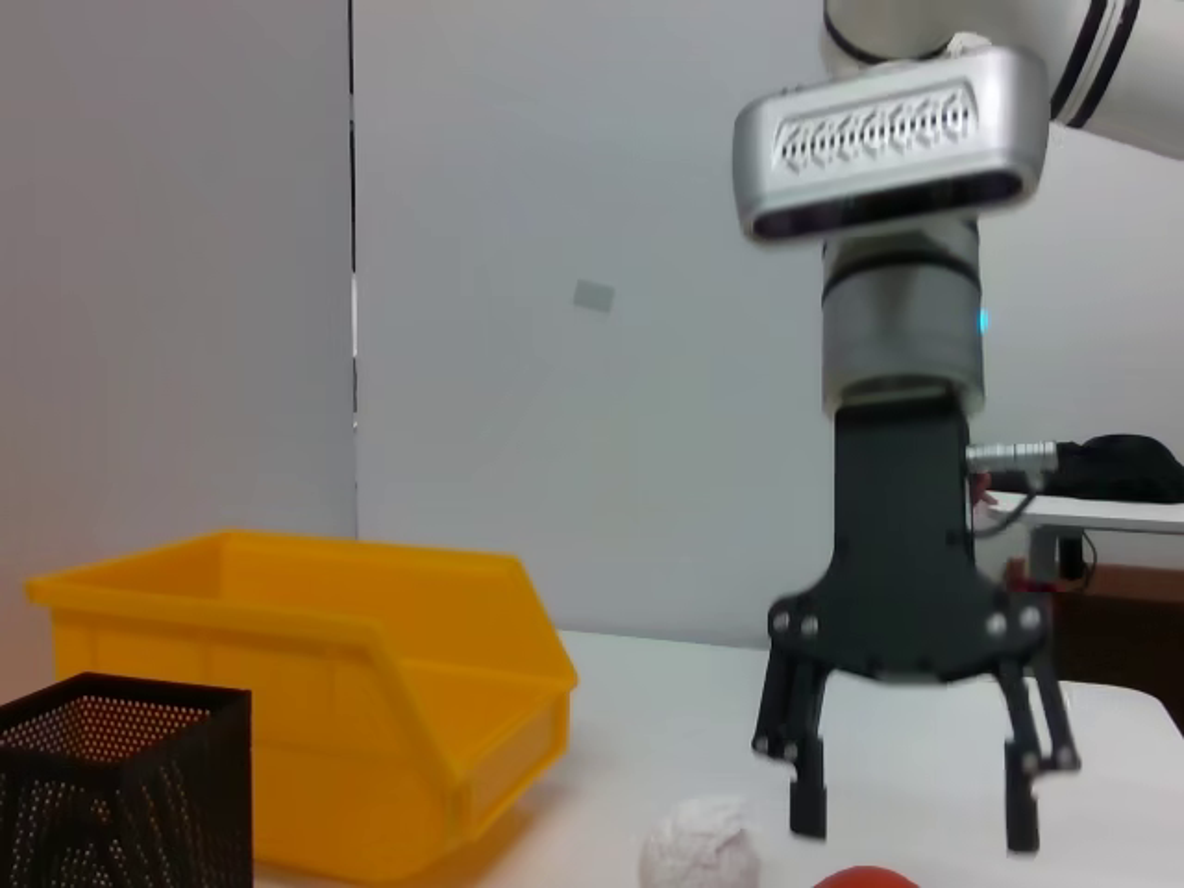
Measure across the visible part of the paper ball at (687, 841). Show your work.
Real size ≈ 4.7 cm
Edge pixels: (644, 841), (753, 841)
Apparent size = 753 − 644 = 109 px
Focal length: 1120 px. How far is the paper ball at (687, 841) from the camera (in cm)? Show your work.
Distance from the camera = focal length × real size ÷ apparent size = 1120 × 4.7 ÷ 109 = 48.3 cm
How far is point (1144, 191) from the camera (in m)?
2.50
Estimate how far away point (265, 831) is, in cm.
48.8
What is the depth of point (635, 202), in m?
0.84
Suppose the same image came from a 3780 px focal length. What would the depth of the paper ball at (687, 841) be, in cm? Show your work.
Distance from the camera = focal length × real size ÷ apparent size = 3780 × 4.7 ÷ 109 = 163.0 cm
